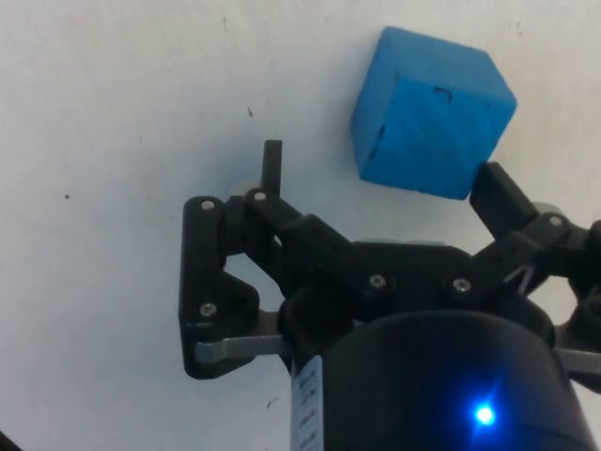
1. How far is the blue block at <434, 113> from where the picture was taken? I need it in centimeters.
Its depth is about 22.1 cm.
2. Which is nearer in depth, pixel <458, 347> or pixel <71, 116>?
The closer one is pixel <458, 347>.
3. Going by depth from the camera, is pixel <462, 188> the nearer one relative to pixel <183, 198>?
yes
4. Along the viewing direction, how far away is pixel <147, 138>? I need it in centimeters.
Roughly 28.5 cm.
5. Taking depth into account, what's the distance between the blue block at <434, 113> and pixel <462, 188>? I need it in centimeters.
Somewhere around 3.9 cm.
